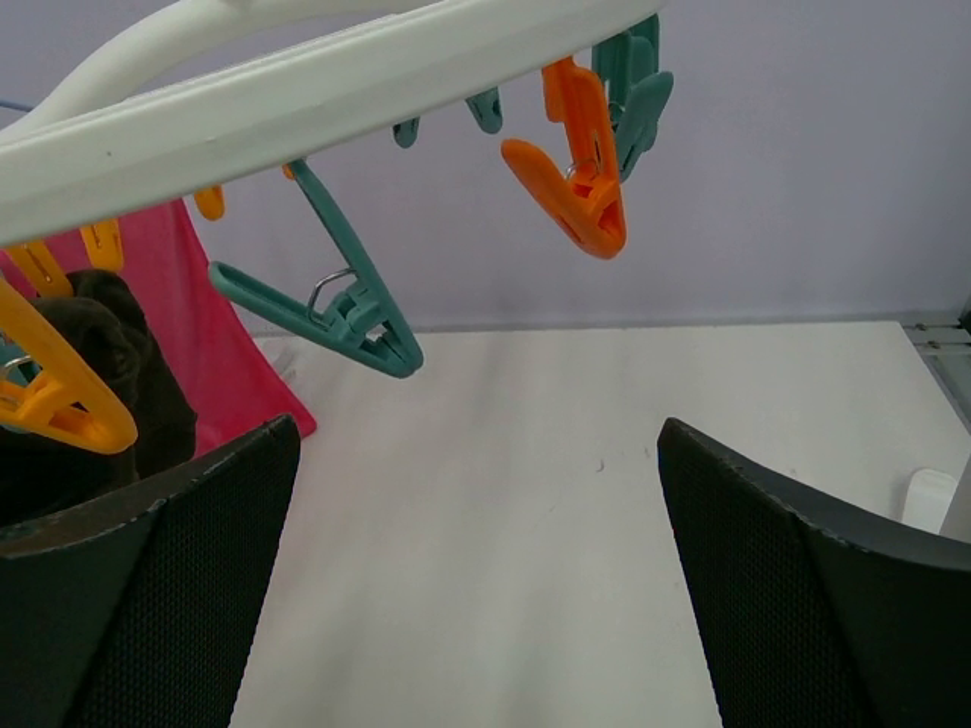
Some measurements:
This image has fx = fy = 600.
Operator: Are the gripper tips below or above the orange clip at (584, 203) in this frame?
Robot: Below
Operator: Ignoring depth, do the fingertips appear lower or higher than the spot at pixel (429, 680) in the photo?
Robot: Higher
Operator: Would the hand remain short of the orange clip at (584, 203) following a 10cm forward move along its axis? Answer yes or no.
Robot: No
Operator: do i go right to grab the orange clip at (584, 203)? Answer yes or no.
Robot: Yes
